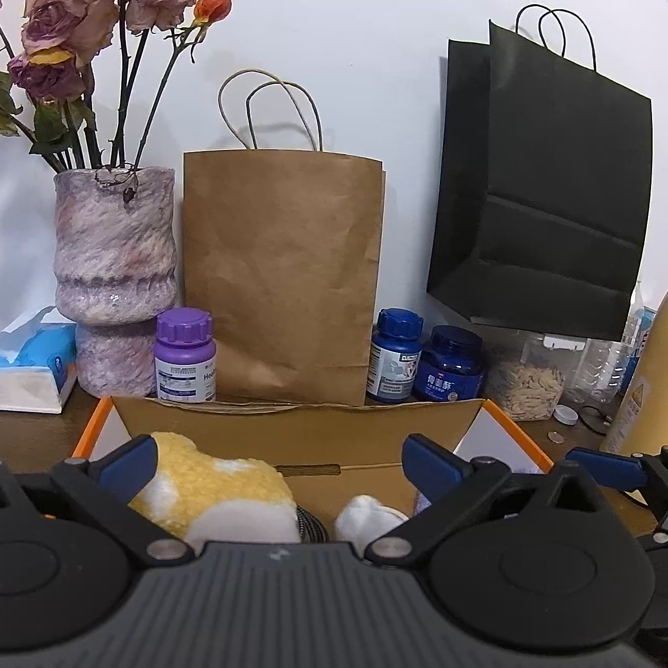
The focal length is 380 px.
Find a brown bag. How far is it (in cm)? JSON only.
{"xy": [281, 230], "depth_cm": 36.1}
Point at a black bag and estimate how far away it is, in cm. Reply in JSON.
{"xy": [546, 172], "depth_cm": 29.5}
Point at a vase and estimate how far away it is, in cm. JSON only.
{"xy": [116, 254], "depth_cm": 31.7}
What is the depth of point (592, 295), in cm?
33.3
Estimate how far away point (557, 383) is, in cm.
39.2
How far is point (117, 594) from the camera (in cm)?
4.5
